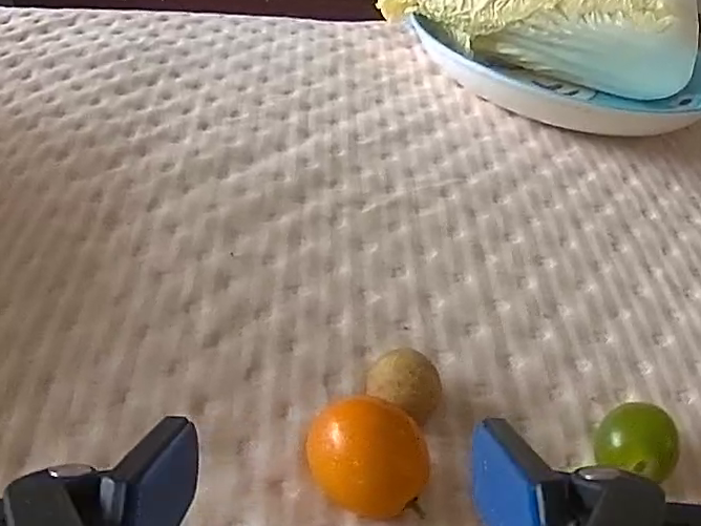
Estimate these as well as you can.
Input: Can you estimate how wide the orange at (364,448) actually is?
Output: Roughly 3.4cm.
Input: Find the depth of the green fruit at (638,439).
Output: Its depth is about 21.2cm.
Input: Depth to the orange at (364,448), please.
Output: 19.7cm from the camera.
